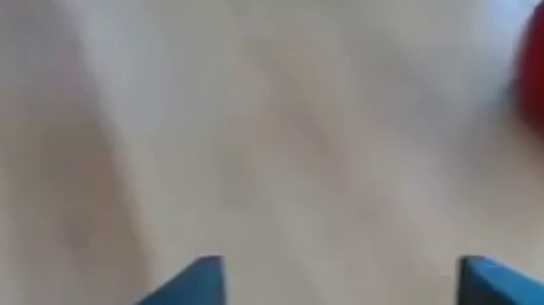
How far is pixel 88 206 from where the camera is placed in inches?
7.33

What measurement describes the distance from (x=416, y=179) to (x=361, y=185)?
0.074 feet

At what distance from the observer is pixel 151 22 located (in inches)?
9.78

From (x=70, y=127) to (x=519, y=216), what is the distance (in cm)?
15.5

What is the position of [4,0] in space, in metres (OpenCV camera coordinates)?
(-0.097, -0.055, 0.237)

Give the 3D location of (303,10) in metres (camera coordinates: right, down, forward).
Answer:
(0.014, -0.060, 0.277)

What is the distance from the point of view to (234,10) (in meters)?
0.266

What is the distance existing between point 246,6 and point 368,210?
0.354ft

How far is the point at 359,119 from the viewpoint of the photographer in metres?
0.239

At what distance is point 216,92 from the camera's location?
0.759 feet

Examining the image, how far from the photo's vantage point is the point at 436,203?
0.220 meters

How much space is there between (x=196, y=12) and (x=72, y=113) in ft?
0.246

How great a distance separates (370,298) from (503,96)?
0.127 m

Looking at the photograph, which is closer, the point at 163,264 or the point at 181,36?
the point at 163,264

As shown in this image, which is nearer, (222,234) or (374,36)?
(222,234)

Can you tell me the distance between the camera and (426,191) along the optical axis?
0.729 feet

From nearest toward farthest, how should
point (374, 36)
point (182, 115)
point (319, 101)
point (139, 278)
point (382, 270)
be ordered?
point (139, 278)
point (382, 270)
point (182, 115)
point (319, 101)
point (374, 36)

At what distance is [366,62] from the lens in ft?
0.866

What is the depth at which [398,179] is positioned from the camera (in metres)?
0.223

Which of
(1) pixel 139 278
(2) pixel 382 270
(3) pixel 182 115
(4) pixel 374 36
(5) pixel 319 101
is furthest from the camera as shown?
(4) pixel 374 36

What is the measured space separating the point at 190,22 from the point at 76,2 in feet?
0.142

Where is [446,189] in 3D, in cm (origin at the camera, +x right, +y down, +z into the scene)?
(6.2, 1.3, 22.5)
